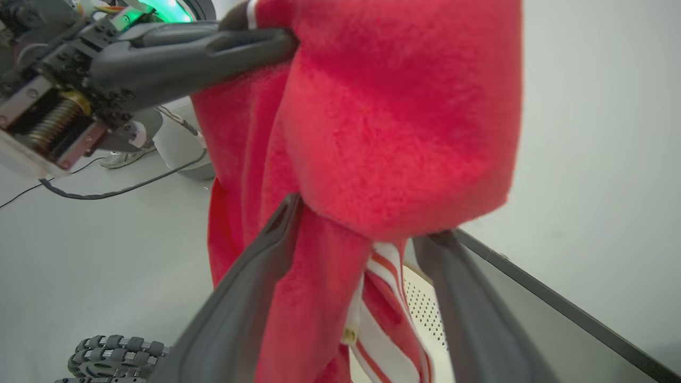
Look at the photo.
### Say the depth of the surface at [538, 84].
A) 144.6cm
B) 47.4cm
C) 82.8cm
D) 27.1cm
B

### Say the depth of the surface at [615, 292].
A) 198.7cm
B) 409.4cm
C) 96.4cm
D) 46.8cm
D

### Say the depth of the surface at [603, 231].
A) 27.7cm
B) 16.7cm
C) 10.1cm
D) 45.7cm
D

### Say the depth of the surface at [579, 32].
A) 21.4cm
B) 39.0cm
B

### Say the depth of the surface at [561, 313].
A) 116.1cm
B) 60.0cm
B

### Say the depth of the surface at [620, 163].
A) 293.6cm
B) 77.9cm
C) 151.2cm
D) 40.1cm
D

